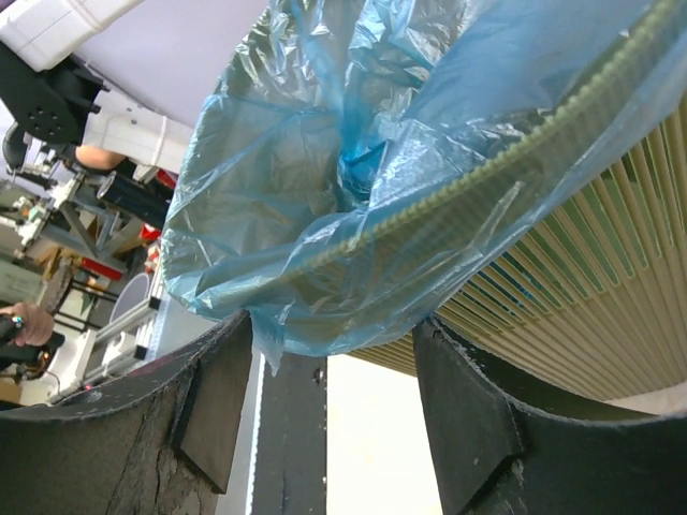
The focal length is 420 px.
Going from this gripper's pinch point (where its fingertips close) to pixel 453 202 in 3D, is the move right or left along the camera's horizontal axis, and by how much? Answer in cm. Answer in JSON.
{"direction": "right", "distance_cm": 3.0}

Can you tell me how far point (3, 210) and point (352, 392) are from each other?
3569 mm

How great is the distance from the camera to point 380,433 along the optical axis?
0.434m

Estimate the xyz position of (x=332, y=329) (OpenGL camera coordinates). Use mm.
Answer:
(-4, -23, -138)

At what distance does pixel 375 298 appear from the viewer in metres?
0.128

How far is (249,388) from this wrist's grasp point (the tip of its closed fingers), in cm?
49.9

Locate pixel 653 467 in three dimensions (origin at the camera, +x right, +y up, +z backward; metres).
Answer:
(0.031, -0.021, -0.042)

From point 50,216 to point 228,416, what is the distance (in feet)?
12.480

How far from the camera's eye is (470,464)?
8.5cm

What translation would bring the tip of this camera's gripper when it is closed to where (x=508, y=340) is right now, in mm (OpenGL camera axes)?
(81, -17, -48)

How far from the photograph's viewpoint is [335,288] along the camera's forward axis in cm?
12.7

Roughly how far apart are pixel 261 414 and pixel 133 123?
1.322ft

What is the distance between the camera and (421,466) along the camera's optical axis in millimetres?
389

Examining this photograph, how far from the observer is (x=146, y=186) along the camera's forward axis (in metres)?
0.980

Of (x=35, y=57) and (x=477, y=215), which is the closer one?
(x=477, y=215)

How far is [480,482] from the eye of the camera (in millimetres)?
79

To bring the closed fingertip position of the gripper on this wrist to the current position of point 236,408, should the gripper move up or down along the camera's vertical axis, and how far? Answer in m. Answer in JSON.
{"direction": "down", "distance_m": 0.023}

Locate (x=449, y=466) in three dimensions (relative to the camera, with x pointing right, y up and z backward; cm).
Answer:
(2.6, -5.0, -10.1)

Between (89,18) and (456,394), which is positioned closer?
(456,394)

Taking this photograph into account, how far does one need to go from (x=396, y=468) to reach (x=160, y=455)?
0.383 m

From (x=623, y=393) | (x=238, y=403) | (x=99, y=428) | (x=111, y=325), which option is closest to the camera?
(x=99, y=428)

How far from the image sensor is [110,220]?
370.5 centimetres

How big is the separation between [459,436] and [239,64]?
273 mm

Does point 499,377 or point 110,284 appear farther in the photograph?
point 110,284

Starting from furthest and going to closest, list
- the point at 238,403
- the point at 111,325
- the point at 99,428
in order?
the point at 111,325
the point at 238,403
the point at 99,428

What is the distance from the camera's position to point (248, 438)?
1.825 ft

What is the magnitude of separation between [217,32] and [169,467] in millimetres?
824
